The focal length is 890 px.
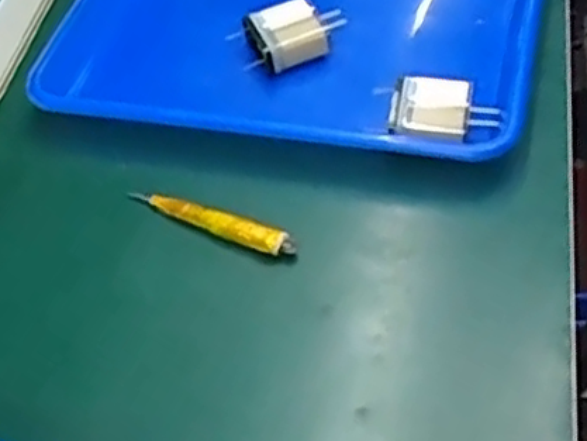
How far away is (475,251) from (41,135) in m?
0.296

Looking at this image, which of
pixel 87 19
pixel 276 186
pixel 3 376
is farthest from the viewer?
pixel 87 19

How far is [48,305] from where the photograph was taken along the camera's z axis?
527mm

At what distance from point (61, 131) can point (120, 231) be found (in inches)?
3.71

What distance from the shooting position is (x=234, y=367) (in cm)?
48.9

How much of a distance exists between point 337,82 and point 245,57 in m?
0.073

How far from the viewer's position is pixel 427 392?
470 mm

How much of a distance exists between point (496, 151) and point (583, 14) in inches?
18.22

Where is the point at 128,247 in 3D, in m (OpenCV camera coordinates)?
(-0.100, 0.016, 0.550)

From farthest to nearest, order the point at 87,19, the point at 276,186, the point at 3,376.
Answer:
the point at 87,19 > the point at 276,186 > the point at 3,376

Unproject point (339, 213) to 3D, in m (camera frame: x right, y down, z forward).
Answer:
(0.028, -0.004, 0.542)

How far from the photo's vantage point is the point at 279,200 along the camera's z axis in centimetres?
55.2

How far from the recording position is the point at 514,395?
18.18 inches

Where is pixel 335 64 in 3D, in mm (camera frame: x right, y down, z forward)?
(30, -110, 628)

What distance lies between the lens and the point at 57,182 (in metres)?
0.586

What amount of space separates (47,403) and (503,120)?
1.049 feet

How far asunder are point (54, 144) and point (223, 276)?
162mm

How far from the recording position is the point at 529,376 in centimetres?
46.6

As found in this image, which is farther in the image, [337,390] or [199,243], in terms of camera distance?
[199,243]

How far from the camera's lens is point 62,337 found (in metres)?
0.515

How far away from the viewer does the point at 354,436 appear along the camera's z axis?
0.460 metres

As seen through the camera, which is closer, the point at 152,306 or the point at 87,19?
the point at 152,306

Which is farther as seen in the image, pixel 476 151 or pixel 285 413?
pixel 476 151
